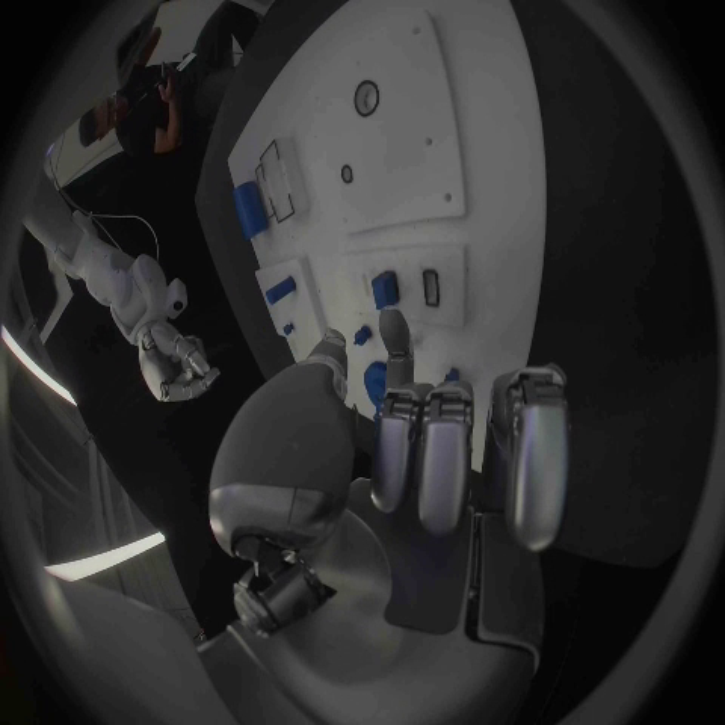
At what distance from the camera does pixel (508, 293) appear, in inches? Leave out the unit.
4.6
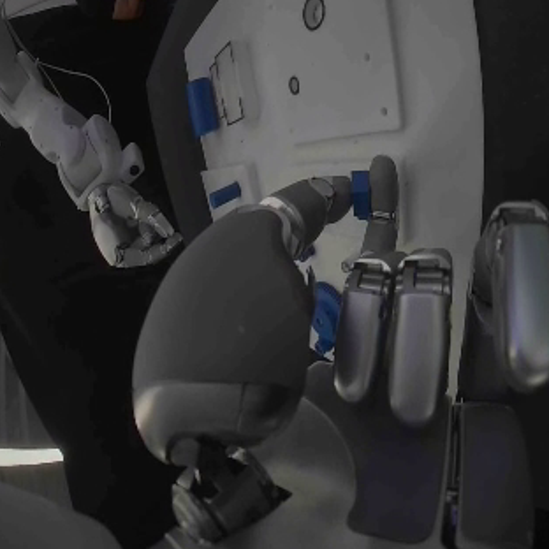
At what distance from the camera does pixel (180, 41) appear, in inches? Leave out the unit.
13.2
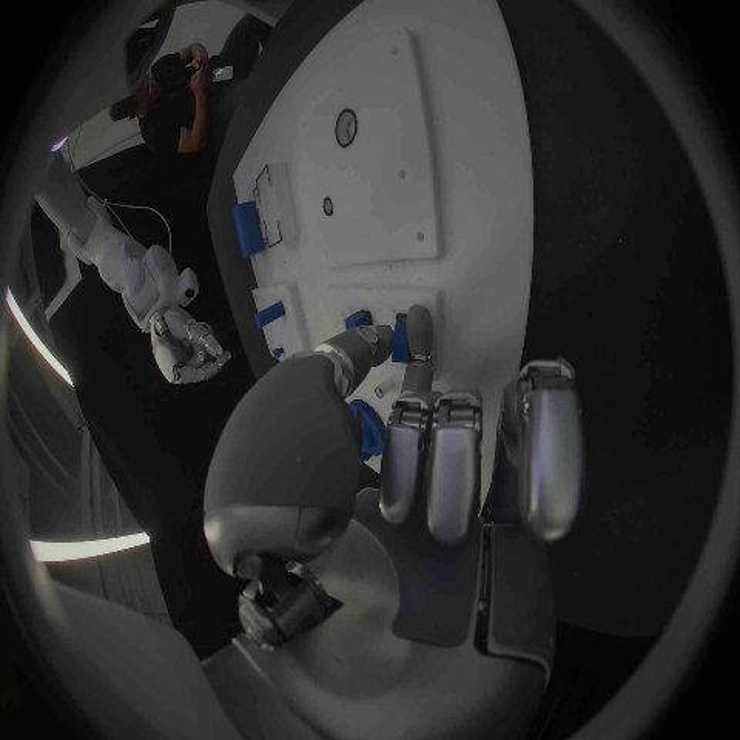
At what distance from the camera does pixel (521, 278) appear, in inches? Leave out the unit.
3.4
